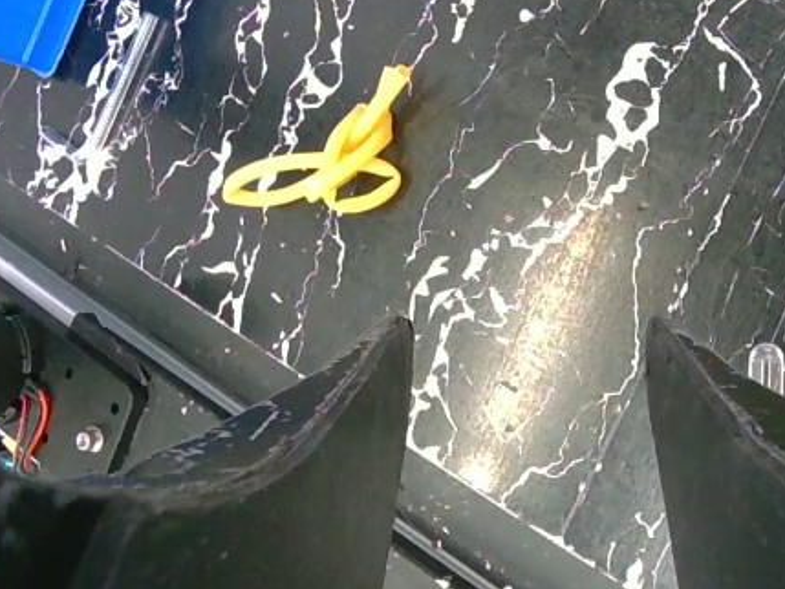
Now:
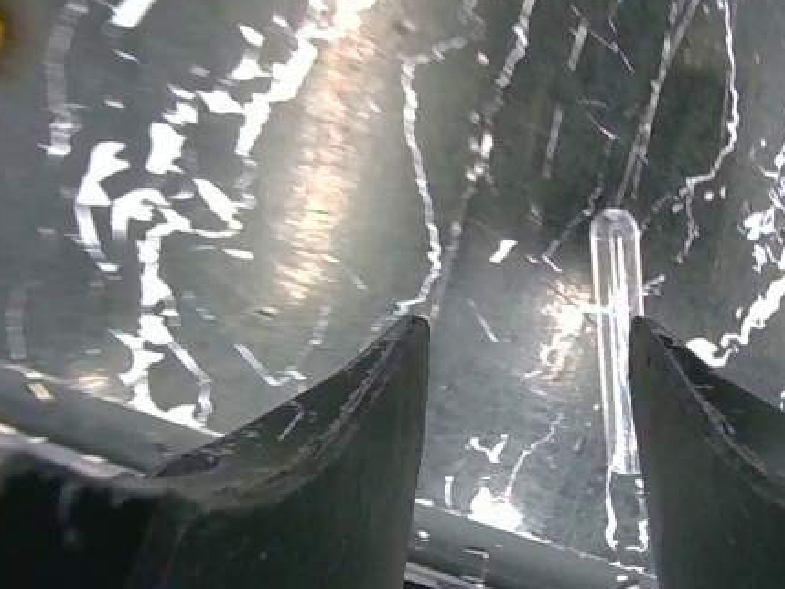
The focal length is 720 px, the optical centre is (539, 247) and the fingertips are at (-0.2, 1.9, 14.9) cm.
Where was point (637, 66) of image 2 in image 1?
out of view
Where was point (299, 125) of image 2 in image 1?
[563, 260]
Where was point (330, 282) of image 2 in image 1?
[558, 370]
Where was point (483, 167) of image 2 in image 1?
[679, 303]
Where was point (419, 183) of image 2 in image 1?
[634, 309]
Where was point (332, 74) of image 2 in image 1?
[590, 230]
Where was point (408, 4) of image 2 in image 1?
[647, 193]
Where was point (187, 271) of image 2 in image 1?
[464, 347]
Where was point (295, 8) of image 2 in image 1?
[577, 189]
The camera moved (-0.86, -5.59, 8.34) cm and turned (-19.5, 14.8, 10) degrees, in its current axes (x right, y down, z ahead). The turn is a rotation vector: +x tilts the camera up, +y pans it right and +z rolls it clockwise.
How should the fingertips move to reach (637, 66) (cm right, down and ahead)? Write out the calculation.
In image 1: out of view, so can't triangulate
Depth ≈ 18.2 cm
Right of the camera = (x - centre x) · depth / focal length = (637 - 539) · 18.2 / 720 = 2.5 cm
Down from the camera = (y - centre y) · depth / focal length = (66 - 247) · 18.2 / 720 = -4.6 cm
From the fingertips = (right, down, depth) - fingertips = (2.5, -4.6, 18.2) - (-0.2, 1.9, 14.9) = (2.7, -6.5, 3.3) cm
Between the fingers? no
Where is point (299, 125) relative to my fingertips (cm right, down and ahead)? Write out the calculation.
In image 1: (563, 260)
Lens distortion: small
Corrected for the turn = (563, 260) rotated by (19.5, -14.8, -10) degrees = (349, 16)
Disparity in y = 16 - 125 = -109 px
Pixels from centre = 16 - 247 = -231 px
Depth = (focal length · move down - pixels from centre · move ahead) / disparity = (720 · (-5.59) - (-231) · 8.34) / (-109) = (-4024.8 - (-1926.54)) / (-109) = -2098.26 / (-109) = 19.3 cm
Right of the camera = (x - centre x) · depth / focal length = (299 - 539) · 19.3 / 720 = -6.4 cm
Down from the camera = (y - centre y) · depth / focal length = (125 - 247) · 19.3 / 720 = -3.3 cm
From the fingertips = (right, down, depth) - fingertips = (-6.4, -3.3, 19.3) - (-0.2, 1.9, 14.9) = (-6.2, -5.2, 4.4) cm
Between the fingers? no
